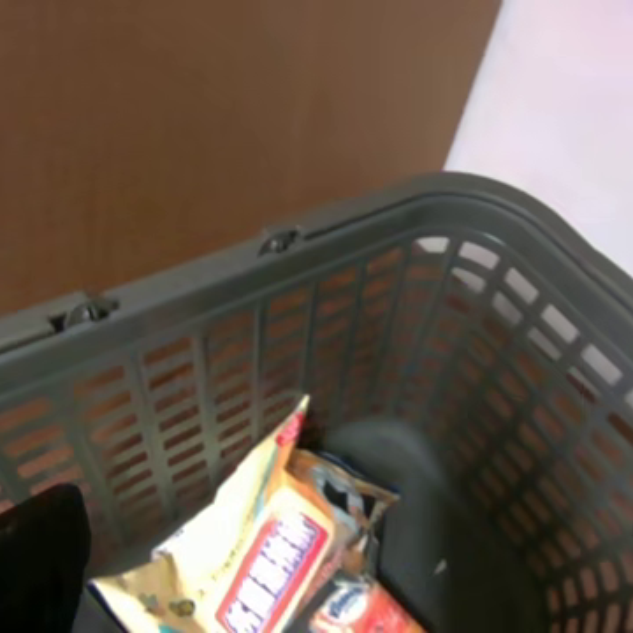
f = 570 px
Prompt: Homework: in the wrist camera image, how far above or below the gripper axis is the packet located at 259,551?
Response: Down 221 mm

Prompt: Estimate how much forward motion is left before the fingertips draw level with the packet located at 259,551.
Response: 189 mm

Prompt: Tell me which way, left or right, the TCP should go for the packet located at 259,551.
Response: Left

